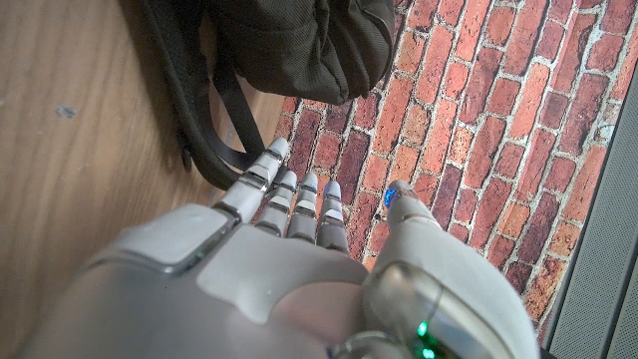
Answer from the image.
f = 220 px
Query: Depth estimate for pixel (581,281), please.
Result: around 107.3 cm
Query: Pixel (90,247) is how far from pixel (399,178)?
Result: around 58.1 cm
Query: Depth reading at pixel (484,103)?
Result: around 58.7 cm
